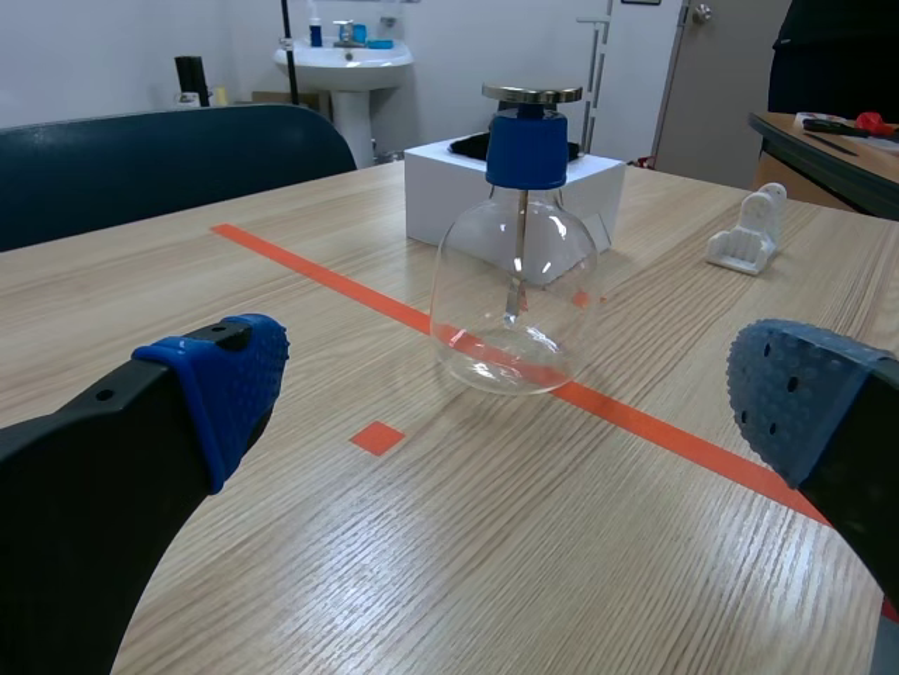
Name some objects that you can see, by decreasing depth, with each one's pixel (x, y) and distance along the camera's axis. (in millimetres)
- white pedestal sink: [350, 75]; 2217 mm
- black chair: [82, 176]; 520 mm
- white plastic clip: [747, 248]; 472 mm
- white box: [440, 184]; 458 mm
- clear glass bottle: [513, 293]; 271 mm

